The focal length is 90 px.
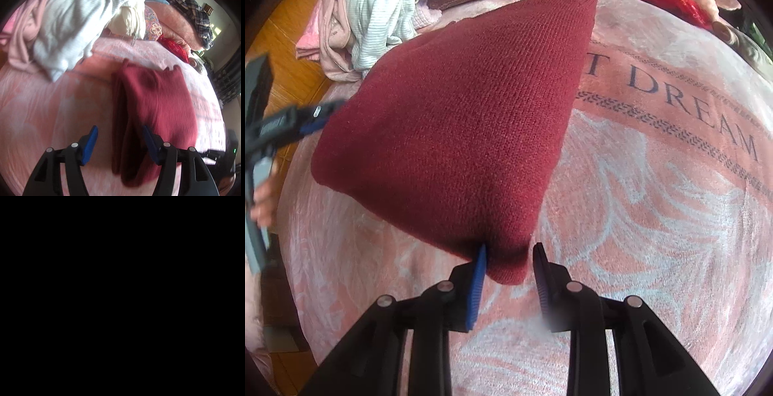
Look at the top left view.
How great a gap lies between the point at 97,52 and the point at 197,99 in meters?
0.477

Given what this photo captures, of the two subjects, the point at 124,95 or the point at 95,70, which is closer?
the point at 124,95

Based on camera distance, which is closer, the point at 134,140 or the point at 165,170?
the point at 165,170

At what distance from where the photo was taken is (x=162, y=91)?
0.585 feet

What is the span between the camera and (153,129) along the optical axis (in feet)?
0.427

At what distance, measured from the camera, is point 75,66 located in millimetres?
231

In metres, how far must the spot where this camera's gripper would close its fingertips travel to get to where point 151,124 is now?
0.048

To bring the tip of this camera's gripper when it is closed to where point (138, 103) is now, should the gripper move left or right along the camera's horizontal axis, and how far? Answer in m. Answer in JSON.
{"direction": "right", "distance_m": 0.029}

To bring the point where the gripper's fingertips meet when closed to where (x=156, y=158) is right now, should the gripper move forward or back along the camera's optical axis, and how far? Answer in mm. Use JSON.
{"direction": "back", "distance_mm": 65}

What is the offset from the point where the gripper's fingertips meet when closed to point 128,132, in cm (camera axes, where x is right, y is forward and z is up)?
(1.3, 0.8, -1.1)

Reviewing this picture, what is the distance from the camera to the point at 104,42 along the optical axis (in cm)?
31.1

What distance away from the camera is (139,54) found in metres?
0.330

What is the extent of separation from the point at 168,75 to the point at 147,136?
193 mm

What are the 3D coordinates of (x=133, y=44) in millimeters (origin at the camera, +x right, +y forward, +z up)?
(62, 359, 263)

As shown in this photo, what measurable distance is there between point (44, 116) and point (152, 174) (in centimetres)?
23.2

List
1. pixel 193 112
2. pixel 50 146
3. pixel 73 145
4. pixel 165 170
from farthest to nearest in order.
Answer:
pixel 193 112
pixel 50 146
pixel 73 145
pixel 165 170

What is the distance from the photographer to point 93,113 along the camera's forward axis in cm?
19.0

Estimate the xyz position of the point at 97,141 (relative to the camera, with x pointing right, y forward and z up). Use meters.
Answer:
(-0.044, 0.166, -0.076)

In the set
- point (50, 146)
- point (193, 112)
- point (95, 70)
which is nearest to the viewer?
point (50, 146)

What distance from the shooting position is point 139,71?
203 mm

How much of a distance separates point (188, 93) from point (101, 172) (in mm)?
283

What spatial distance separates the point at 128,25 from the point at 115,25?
0.127 ft

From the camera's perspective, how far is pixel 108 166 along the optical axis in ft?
0.485

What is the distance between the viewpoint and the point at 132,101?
0.153m

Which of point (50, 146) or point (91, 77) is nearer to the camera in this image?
point (50, 146)

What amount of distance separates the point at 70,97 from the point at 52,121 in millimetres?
69

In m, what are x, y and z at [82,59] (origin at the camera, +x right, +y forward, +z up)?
(-0.118, 0.248, 0.135)
